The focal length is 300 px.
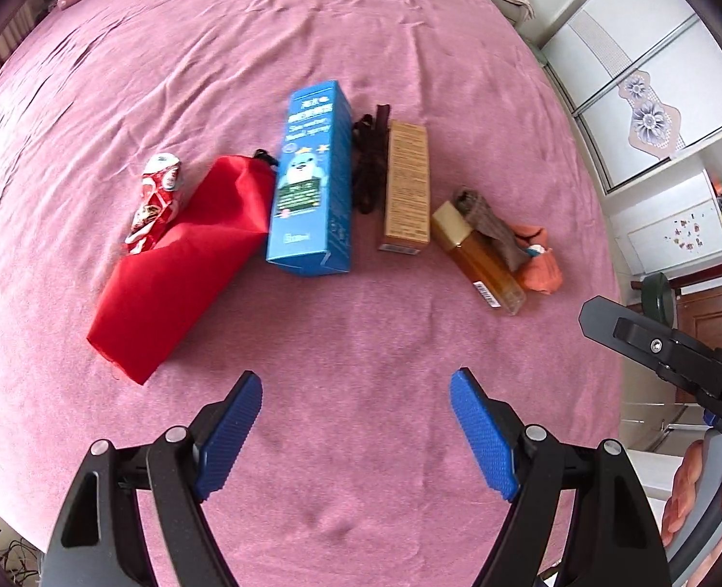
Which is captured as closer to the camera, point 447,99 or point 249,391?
point 249,391

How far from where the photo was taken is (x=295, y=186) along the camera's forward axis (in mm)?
201

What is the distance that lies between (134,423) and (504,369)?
1.148 feet

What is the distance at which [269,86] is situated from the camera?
268 millimetres

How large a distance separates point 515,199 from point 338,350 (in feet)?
0.886

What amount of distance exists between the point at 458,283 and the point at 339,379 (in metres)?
0.140

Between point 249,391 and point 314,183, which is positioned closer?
point 249,391

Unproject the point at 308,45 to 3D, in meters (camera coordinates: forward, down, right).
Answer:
(0.291, -0.336, -0.069)

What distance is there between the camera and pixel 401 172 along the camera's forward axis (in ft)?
0.783

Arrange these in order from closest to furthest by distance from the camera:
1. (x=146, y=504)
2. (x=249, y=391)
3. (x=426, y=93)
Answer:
1. (x=249, y=391)
2. (x=146, y=504)
3. (x=426, y=93)

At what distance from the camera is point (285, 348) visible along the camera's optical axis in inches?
8.82

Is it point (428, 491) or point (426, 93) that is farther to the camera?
point (426, 93)

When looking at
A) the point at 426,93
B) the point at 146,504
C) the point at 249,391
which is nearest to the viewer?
the point at 249,391

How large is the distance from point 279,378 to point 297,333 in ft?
0.125

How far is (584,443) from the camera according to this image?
10.80 inches

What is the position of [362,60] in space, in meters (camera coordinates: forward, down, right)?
(0.303, -0.308, 0.003)

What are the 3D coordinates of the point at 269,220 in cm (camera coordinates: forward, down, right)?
(20.4, -5.3, -6.7)

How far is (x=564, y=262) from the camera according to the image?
0.315 metres

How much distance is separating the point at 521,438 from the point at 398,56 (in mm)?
450

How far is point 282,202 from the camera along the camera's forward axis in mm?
201

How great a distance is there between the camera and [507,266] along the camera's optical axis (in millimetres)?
258

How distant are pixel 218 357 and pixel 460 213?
24.6 cm

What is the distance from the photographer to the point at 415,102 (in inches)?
11.86
